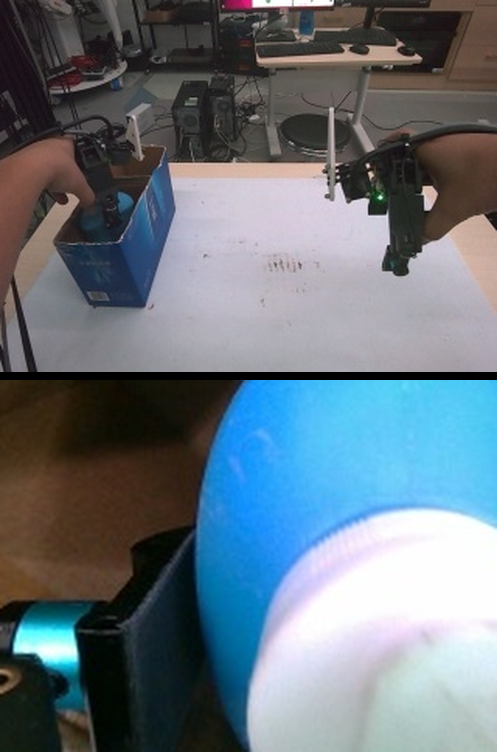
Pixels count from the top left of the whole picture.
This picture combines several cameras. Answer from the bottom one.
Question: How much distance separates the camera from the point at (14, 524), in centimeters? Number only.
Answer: 11.7

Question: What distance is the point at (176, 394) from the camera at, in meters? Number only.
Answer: 0.226

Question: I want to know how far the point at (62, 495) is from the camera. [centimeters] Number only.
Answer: 13.7

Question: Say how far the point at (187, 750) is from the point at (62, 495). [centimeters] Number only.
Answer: 7.2

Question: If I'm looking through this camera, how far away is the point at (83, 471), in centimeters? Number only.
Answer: 15.3

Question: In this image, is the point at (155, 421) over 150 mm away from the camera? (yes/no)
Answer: Yes

